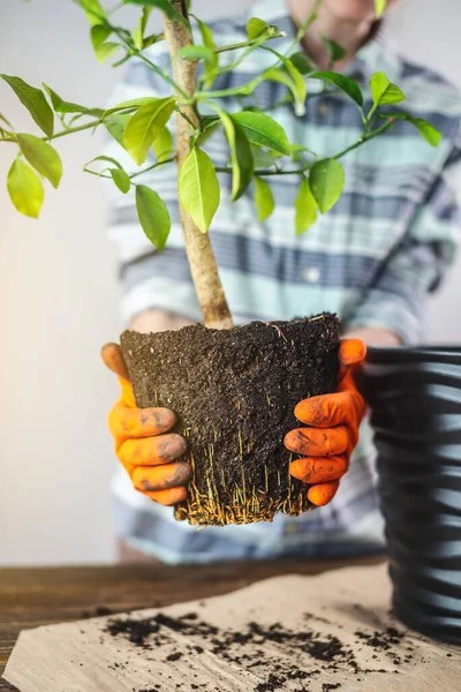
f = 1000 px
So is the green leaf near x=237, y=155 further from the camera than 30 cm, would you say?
yes
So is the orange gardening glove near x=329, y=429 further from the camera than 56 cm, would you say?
yes
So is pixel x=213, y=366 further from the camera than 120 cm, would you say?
no
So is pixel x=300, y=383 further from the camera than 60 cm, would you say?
yes
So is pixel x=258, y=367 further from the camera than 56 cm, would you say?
yes
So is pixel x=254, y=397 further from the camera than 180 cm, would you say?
no
